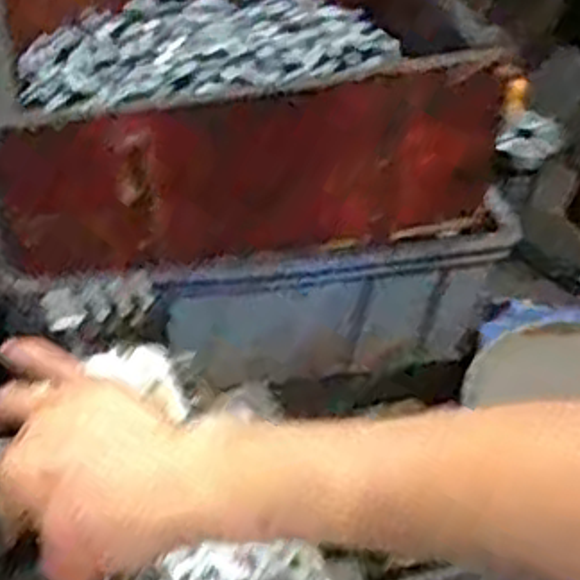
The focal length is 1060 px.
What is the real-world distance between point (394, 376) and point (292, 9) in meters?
0.32

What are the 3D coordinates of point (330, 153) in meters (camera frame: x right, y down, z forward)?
(0.028, -0.098, 0.775)

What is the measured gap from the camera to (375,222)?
0.82m

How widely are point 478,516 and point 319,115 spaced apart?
0.42m

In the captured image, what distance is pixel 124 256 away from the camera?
0.75m

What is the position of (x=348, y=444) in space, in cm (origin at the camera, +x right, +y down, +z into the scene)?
(2.2, 6.0, 41.2)

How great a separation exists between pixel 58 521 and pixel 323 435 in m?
0.12

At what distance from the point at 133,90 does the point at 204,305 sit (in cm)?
17.0

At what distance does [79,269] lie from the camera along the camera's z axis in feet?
2.47

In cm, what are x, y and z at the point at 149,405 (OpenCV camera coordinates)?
(-9.2, 7.6, 68.7)

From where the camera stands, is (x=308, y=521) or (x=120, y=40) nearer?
(x=308, y=521)

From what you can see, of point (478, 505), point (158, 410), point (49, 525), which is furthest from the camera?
point (158, 410)

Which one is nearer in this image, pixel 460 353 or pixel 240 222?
pixel 240 222

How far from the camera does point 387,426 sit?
0.41m

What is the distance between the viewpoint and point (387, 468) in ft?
1.32

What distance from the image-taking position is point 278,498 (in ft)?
1.36

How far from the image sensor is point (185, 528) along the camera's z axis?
0.43 m

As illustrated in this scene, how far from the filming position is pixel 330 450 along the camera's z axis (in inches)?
16.25

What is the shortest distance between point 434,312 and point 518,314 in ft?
0.26

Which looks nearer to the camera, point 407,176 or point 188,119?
point 188,119

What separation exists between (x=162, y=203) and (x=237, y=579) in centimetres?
30.1

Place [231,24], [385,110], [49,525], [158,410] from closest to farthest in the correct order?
[49,525] → [158,410] → [385,110] → [231,24]

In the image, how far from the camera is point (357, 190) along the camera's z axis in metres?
0.80
